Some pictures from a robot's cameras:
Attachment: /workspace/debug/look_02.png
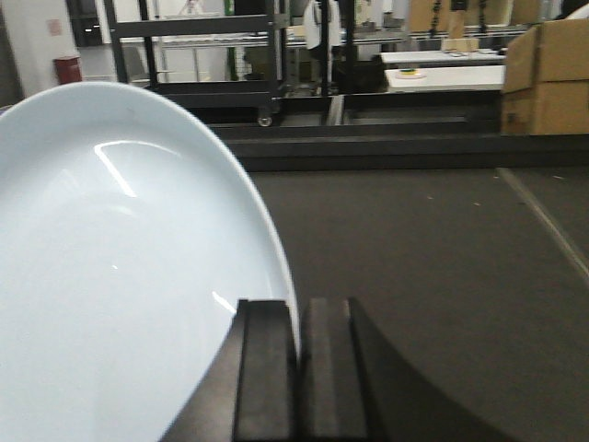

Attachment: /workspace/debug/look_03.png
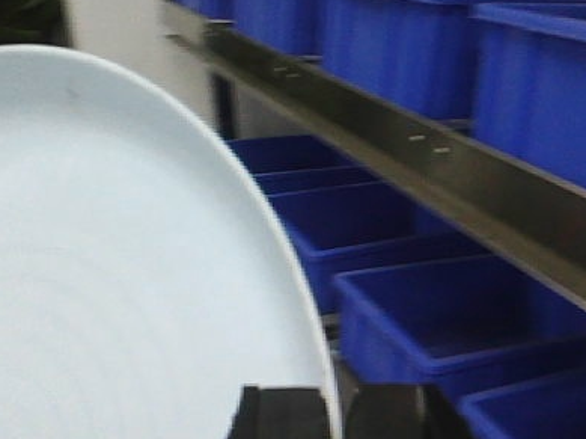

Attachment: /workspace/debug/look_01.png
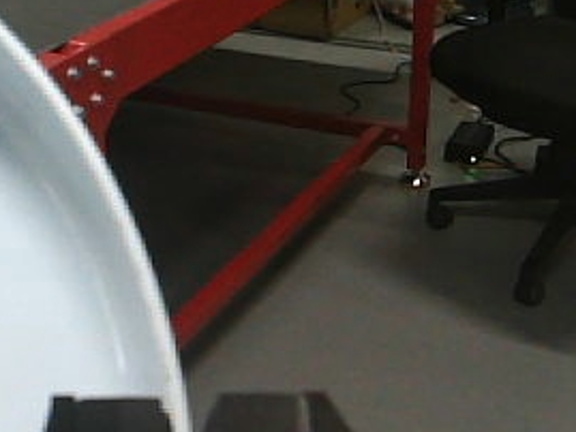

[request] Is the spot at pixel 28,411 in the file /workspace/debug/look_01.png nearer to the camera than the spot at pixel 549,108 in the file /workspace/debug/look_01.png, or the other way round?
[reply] The spot at pixel 28,411 in the file /workspace/debug/look_01.png
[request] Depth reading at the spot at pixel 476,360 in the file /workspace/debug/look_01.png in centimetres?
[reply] 197.3 centimeters
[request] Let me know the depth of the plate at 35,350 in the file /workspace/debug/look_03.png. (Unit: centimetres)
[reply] 19.7 centimeters
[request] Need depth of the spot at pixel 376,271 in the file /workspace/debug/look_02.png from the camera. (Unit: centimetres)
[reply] 73.8 centimeters
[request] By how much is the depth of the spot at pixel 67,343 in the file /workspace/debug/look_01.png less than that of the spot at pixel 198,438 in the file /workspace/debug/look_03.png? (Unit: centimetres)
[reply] 2.9 centimeters
